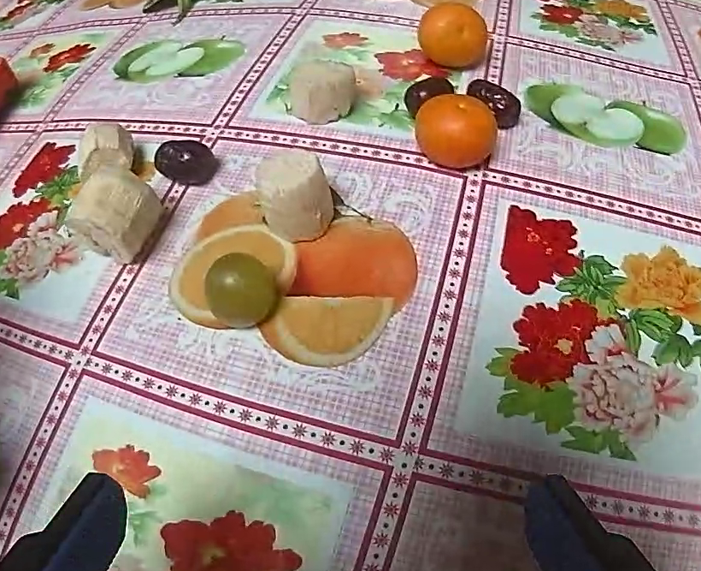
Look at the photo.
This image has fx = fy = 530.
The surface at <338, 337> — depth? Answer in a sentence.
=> The camera is 17.3 cm from the surface at <338, 337>.
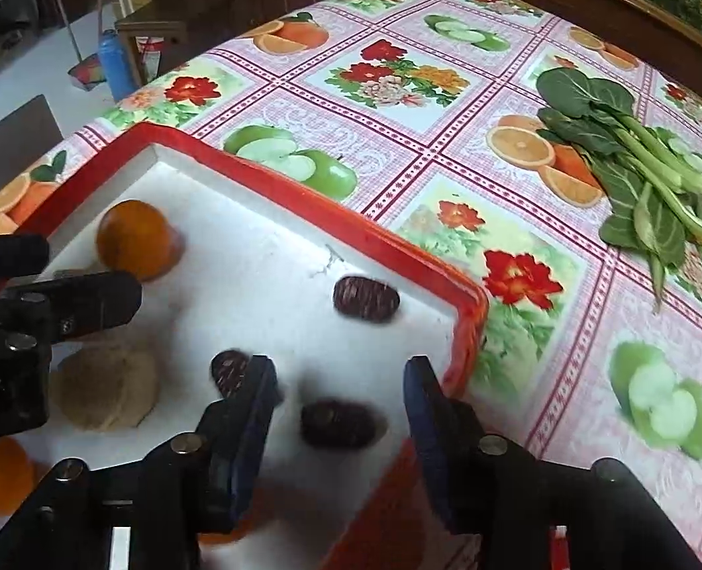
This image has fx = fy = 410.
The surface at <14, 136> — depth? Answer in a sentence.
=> The camera is 65.1 cm from the surface at <14, 136>.
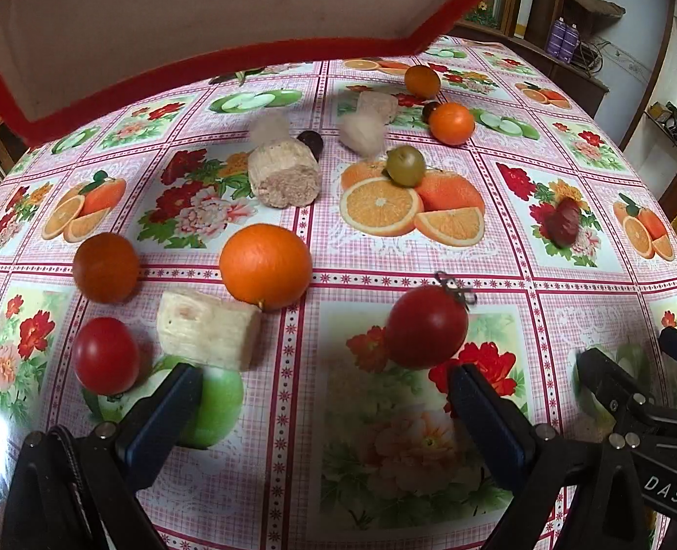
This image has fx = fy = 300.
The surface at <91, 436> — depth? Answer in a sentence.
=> The camera is 5.2 cm from the surface at <91, 436>.
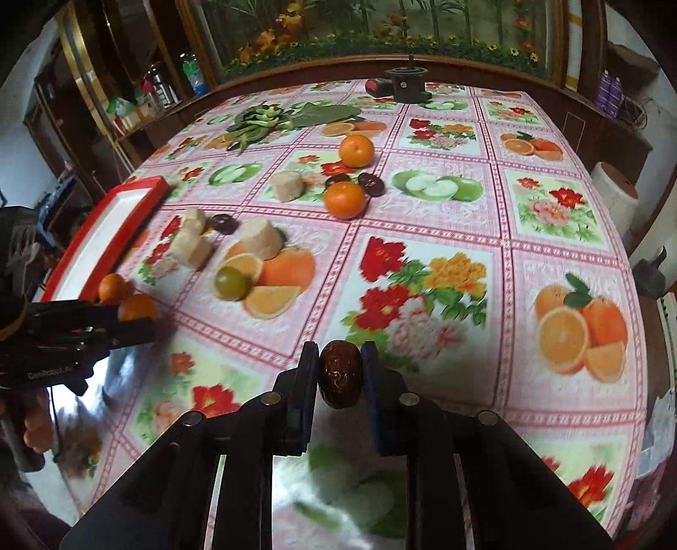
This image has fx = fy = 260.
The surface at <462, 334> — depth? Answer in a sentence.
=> The camera is 13.8 cm from the surface at <462, 334>.
